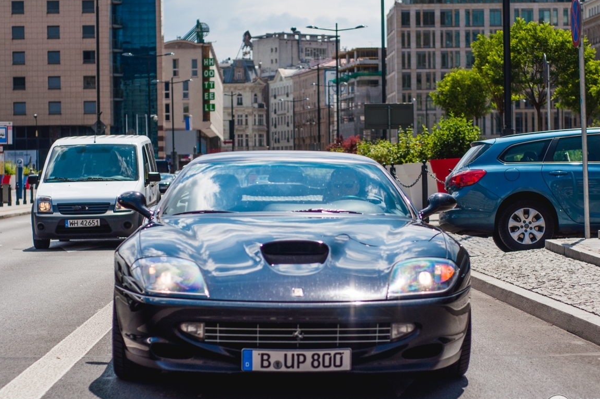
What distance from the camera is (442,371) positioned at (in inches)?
217

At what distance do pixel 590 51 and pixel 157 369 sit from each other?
68963 millimetres

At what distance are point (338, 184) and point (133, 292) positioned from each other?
6.23 ft

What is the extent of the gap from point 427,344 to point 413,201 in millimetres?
21988

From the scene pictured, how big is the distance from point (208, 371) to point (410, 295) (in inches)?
42.8

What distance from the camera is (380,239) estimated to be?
211 inches

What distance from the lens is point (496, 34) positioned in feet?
228

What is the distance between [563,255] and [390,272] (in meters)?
6.78

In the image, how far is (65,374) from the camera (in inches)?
226

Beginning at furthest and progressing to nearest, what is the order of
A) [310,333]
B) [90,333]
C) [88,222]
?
[88,222] > [90,333] > [310,333]

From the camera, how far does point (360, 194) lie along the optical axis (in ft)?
20.9

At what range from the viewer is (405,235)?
5.48m

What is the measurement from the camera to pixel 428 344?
5.01 metres

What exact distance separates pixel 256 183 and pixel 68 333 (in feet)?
6.68

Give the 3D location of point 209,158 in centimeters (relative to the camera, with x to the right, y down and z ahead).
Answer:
(-64, -28, 688)

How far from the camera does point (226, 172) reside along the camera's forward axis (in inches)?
256

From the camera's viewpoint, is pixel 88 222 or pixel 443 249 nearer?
pixel 443 249

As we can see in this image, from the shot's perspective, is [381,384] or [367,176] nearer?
[381,384]

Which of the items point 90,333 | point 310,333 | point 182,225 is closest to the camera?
point 310,333

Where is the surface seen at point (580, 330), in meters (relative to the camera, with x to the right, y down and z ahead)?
(2.07, 0.97, 7.26)

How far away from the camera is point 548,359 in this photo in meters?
6.30

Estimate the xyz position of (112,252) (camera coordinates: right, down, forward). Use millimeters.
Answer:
(-2998, 849, 15661)
